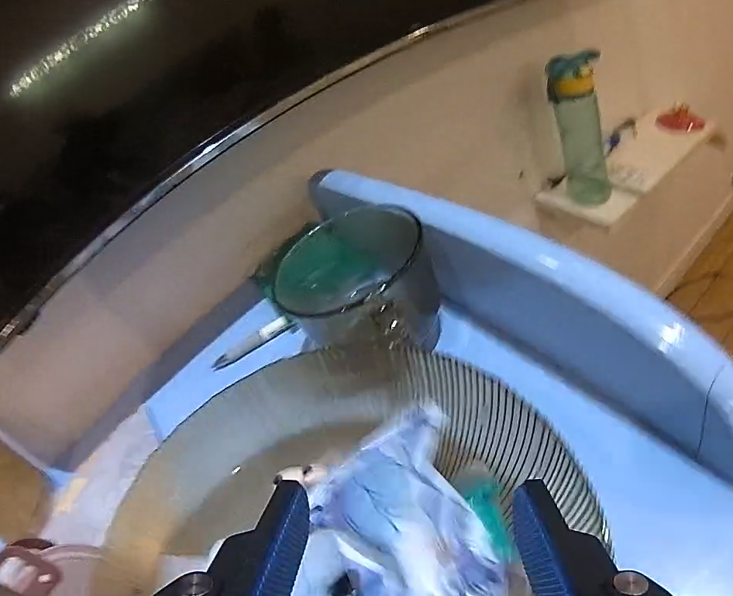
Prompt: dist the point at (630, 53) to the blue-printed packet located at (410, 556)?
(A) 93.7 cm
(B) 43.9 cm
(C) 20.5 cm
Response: A

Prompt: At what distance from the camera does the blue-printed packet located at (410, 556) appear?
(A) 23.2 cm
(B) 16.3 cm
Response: B

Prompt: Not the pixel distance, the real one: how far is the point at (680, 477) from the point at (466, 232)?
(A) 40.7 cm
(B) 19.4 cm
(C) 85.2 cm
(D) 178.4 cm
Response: B

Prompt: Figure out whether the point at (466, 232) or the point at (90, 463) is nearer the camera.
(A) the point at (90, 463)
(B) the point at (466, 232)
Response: B

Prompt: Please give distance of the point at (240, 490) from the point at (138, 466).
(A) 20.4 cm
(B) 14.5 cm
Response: B

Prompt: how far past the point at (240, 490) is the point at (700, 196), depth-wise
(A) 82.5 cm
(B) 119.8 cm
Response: A

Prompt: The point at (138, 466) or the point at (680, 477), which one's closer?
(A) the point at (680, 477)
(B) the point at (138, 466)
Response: A

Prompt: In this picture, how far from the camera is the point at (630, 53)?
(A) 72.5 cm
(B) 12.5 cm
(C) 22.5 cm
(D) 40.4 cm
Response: A

